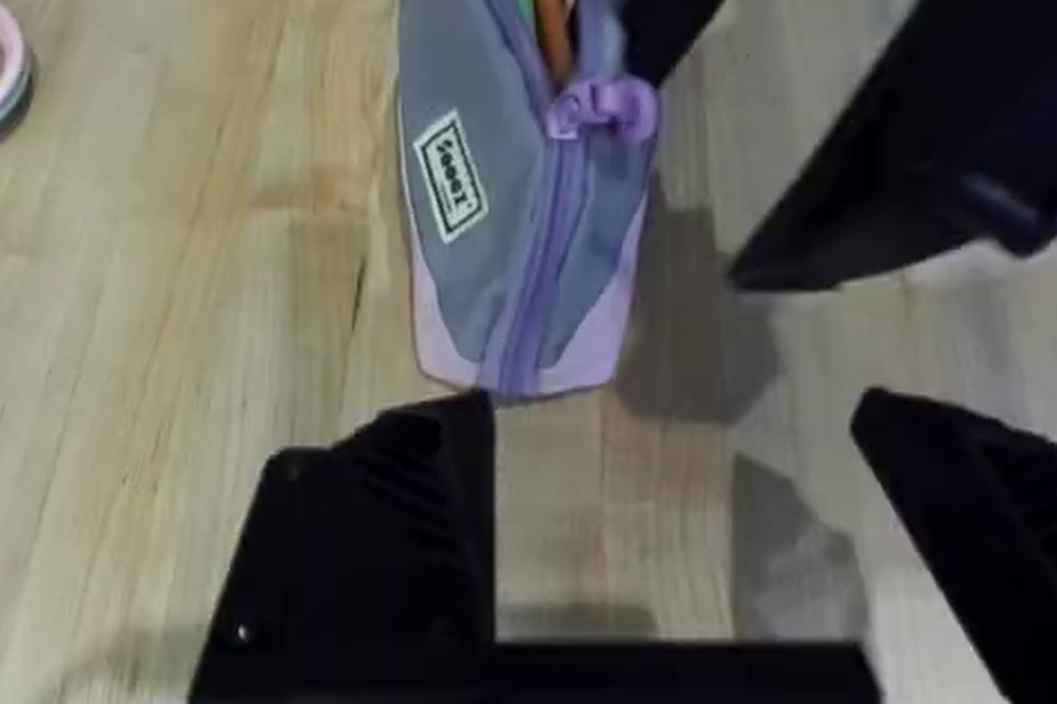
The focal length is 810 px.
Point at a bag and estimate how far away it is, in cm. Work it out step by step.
Pixel: (520, 194)
Edges: (529, 16), (529, 397)
Size in pixels = 397 - 16 = 381 px
Real size: about 11.6 cm
Depth = focal length * real size / size in pixels = 810 * 11.6 / 381 = 24.7 cm
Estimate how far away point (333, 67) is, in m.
0.341
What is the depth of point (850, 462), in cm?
28.8
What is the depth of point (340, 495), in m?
0.116
